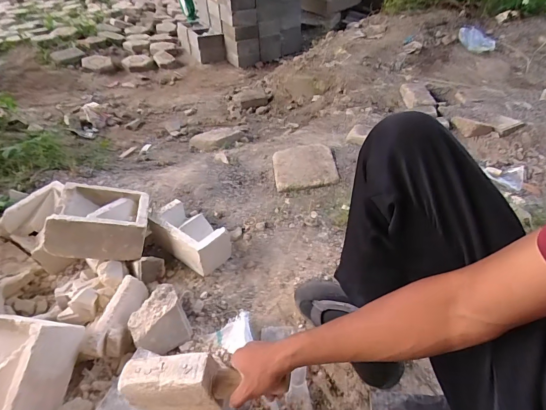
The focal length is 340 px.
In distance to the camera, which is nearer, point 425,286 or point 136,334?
point 425,286

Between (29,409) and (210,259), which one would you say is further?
(210,259)

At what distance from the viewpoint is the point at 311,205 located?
40.25 inches

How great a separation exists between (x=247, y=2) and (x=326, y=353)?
7.141ft

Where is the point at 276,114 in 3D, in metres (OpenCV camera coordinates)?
(0.024, -0.519, 1.956)

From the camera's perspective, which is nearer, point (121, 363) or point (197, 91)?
point (121, 363)

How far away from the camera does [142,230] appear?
83.1cm

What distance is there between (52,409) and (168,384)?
0.303m

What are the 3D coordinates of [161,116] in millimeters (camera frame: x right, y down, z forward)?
(-644, -518, 2034)

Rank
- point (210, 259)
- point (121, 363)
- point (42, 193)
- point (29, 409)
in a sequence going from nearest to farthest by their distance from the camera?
point (29, 409) < point (121, 363) < point (210, 259) < point (42, 193)

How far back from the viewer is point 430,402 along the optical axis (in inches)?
19.86

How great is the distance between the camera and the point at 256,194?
1090mm

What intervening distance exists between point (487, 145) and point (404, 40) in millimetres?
1120

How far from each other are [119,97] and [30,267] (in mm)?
1586

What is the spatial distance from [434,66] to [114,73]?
82.13 inches

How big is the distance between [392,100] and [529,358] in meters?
1.426

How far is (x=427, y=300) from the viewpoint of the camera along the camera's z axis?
377 millimetres

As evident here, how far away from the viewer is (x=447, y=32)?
6.772 feet

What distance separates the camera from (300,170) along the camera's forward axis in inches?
42.85

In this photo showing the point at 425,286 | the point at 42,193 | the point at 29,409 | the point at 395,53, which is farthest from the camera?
the point at 395,53

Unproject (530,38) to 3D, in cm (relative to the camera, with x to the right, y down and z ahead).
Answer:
(152.1, -98.0, 189.6)

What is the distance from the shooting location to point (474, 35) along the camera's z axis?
205.5 centimetres

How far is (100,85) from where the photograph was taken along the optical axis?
91.43 inches
